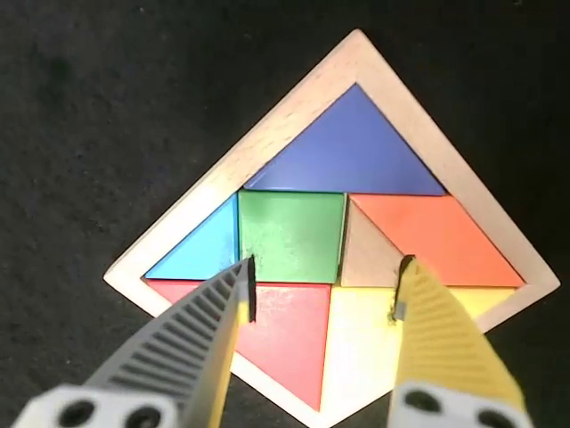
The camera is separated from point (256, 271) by 5.7 in.
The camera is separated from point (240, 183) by 5.1 in.
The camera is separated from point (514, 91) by 4.7 in.
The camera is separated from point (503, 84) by 4.7 in.
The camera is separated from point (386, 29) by 4.4 in.
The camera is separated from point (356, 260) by 5.6 in.
